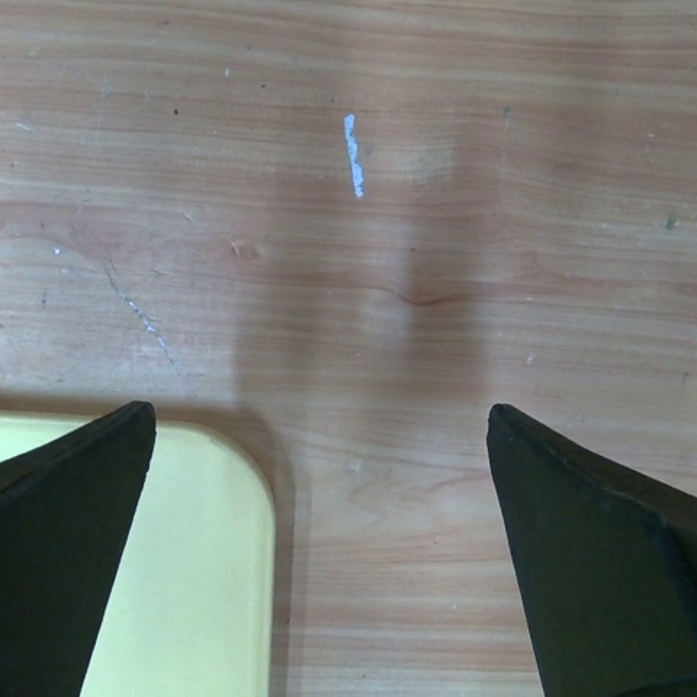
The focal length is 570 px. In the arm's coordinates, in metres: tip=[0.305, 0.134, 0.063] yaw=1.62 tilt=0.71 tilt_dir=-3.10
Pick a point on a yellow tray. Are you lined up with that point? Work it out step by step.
Yellow tray: at (183, 632)
Spot straight below the gripper: (324, 378)
Error right in the image ≈ -0.054 m
Error up in the image ≈ -0.098 m
Image right, in the arm's axes = (cos(yaw), sin(yaw)) = (cos(1.62), sin(1.62)) = (-0.049, 0.999)
Image up, in the arm's axes = (-sin(yaw), cos(yaw)) = (-0.999, -0.049)
Move = error right × image right + error up × image up = -0.054 × (-0.049, 0.999) + (-0.098) × (-0.999, -0.049) = (0.101, -0.049) m
New position = tip + move = (0.305, 0.134) + (0.101, -0.049) = (0.406, 0.085) m
Length of the move = √(0.101² + (-0.049)²) = 0.112 m
Lined up (within 0.02 m)? 0.112 ≥ 0.02, so no
